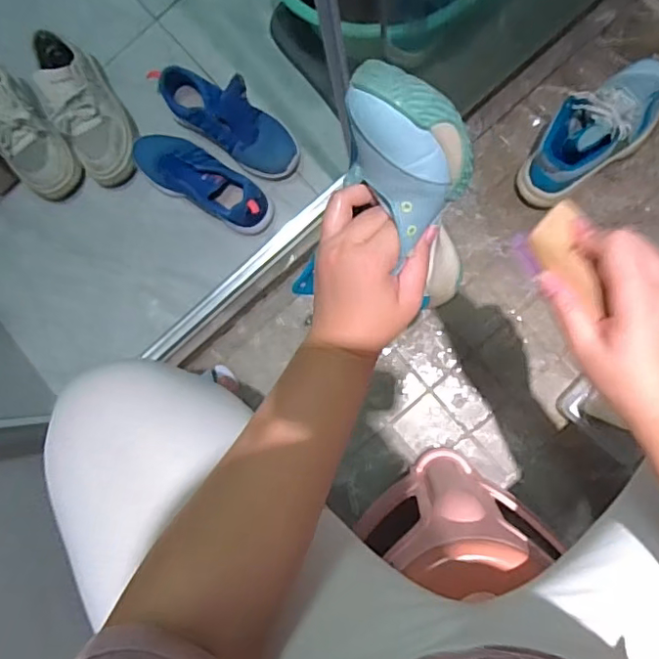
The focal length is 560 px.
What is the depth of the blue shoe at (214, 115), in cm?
96.1
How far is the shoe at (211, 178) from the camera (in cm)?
98.0
